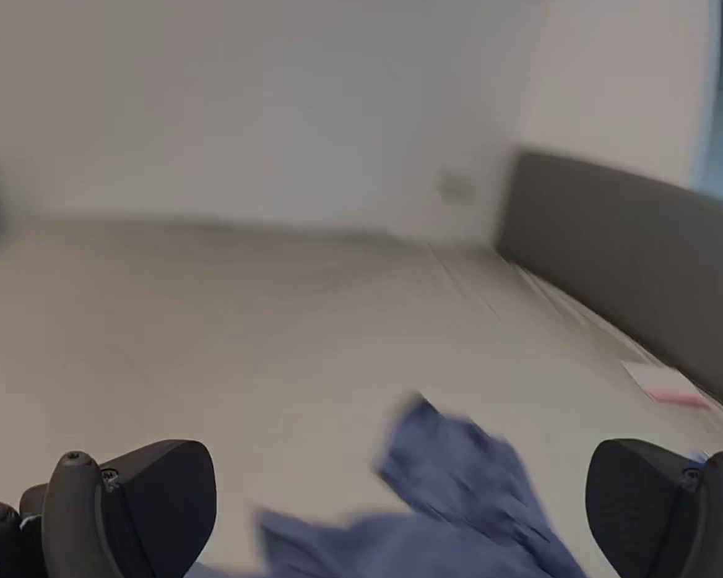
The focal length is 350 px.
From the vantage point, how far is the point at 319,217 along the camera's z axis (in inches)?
52.94

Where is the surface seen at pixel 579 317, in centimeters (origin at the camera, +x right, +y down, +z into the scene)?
(78.1, 10.9, 110.0)

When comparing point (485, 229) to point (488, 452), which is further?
point (485, 229)

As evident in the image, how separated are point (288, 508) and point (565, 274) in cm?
122.9

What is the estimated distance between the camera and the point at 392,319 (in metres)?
0.875

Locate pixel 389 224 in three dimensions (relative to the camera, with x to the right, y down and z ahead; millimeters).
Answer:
(112, -266, 1437)

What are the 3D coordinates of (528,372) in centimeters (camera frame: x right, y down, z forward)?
(38.3, 19.7, 73.7)

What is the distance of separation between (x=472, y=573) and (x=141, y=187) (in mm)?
1410

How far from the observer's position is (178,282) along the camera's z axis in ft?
2.753

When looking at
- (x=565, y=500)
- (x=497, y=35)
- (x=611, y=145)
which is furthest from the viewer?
(x=497, y=35)

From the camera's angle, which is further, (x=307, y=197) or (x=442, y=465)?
(x=307, y=197)

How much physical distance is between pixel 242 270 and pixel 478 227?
3.528ft

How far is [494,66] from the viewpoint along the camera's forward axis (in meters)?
1.243

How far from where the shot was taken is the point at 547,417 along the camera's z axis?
0.590 meters

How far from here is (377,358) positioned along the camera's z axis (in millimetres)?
708

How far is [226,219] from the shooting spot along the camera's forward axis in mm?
1251

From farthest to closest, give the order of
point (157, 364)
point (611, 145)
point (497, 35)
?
point (497, 35) > point (611, 145) > point (157, 364)

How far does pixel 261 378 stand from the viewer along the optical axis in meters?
0.589

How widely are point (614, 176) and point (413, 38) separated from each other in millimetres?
915

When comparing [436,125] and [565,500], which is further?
[436,125]

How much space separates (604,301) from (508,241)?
1.905 ft

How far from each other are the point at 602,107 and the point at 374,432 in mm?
1389

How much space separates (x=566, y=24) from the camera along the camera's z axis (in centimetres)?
110.9
